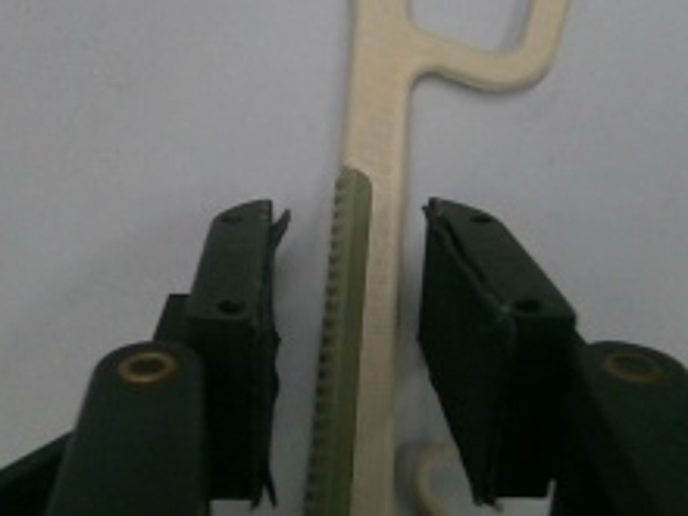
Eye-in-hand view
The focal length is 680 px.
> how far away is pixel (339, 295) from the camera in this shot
about 0.109 m
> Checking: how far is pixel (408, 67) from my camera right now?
about 0.119 m
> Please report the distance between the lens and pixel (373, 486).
about 0.103 m
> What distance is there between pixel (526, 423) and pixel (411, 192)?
about 0.051 m
